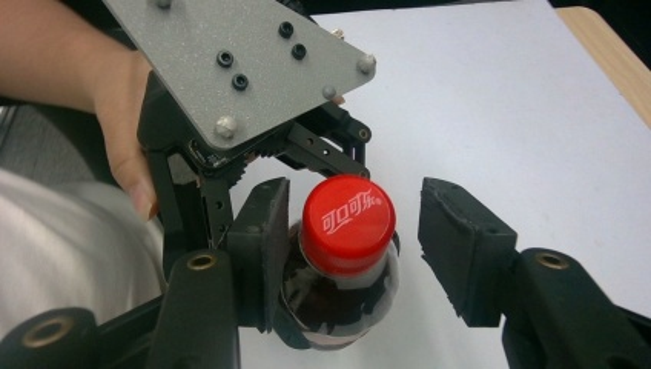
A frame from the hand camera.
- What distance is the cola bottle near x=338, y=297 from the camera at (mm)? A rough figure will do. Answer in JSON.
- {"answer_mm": 122}
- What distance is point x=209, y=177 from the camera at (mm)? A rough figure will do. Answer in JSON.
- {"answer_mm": 164}
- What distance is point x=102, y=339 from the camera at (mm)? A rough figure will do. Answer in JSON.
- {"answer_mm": 62}
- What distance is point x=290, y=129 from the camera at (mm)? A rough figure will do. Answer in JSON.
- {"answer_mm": 168}
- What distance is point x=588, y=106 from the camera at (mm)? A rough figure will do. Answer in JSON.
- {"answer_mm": 395}
